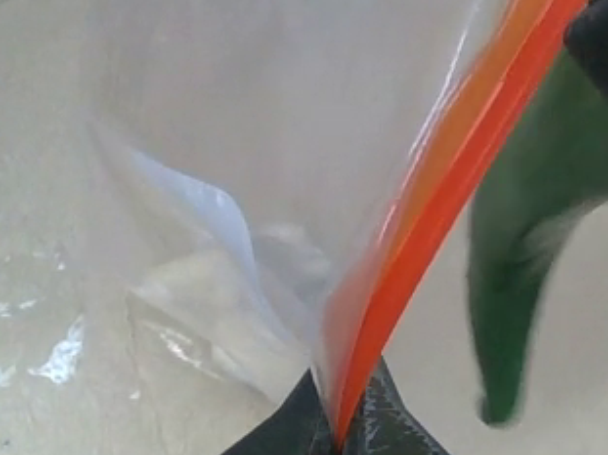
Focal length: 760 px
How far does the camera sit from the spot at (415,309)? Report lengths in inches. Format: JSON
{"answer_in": 14.1}

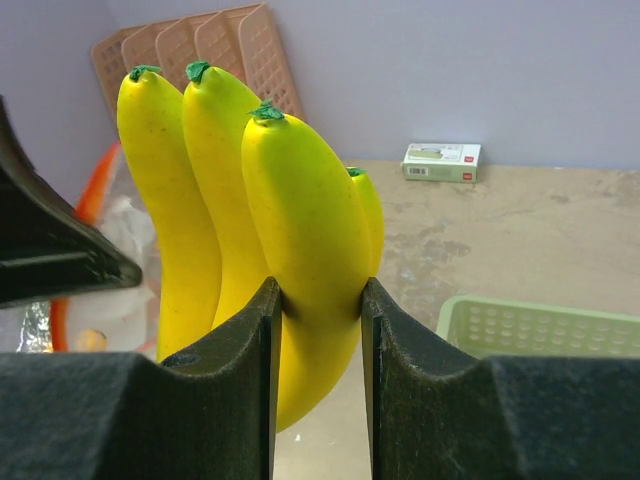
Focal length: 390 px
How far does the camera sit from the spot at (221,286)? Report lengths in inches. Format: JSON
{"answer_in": 6.3}

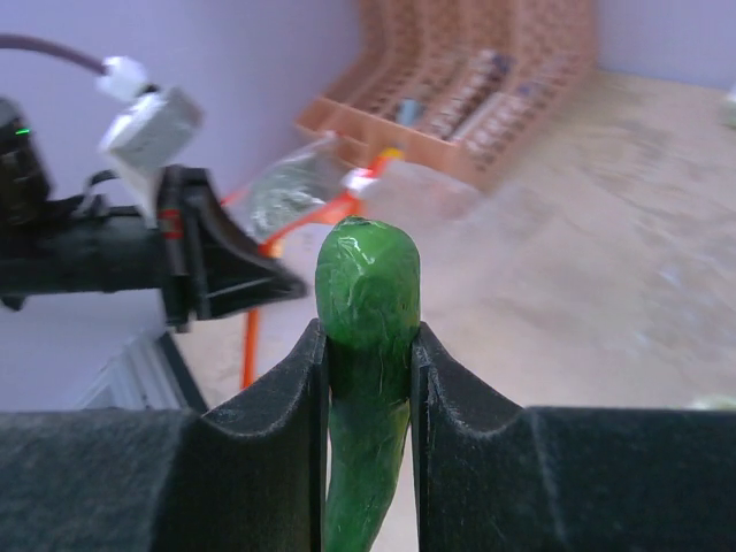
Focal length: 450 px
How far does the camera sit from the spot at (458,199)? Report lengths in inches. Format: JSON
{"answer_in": 22.8}

